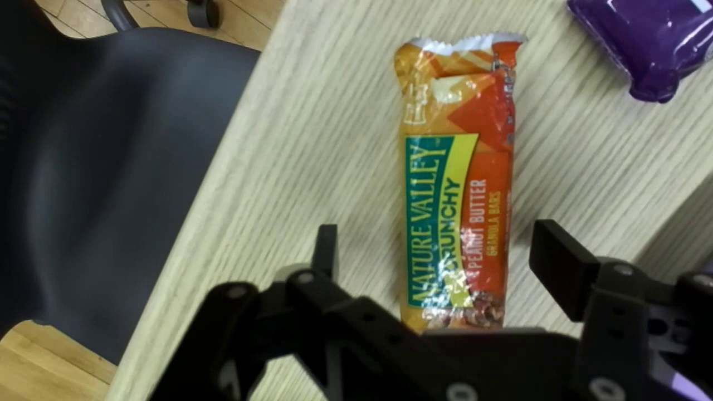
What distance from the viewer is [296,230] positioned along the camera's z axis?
0.177 metres

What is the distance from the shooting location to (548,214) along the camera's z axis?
0.559ft

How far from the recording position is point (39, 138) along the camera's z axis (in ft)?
1.430

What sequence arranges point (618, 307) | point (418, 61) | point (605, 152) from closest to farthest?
point (618, 307), point (418, 61), point (605, 152)

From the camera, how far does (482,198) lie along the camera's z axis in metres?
0.144

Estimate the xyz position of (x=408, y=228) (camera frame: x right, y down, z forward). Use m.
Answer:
(0.018, 0.012, 0.149)

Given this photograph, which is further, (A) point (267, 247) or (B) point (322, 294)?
(A) point (267, 247)

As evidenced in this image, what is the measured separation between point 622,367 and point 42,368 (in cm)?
142.2

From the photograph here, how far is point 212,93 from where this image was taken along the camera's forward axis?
1.455 feet

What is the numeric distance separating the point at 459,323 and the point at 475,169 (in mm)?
61

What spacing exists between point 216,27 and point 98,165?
1.658 ft

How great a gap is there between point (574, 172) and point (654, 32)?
56 mm

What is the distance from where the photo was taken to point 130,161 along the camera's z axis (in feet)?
1.540

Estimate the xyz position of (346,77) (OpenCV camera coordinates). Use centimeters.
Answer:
(-0.5, -4.7, 16.0)

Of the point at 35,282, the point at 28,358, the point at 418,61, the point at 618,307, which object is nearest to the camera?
the point at 618,307

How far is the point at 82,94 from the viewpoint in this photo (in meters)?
0.432

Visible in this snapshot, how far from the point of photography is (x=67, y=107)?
430 millimetres

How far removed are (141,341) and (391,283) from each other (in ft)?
0.405

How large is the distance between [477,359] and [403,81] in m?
0.099

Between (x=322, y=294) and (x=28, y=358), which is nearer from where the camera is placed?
(x=322, y=294)

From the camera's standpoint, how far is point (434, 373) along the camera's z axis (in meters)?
0.073

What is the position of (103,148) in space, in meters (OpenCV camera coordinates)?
(-0.289, -0.053, 0.459)

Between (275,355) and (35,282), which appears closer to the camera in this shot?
(275,355)
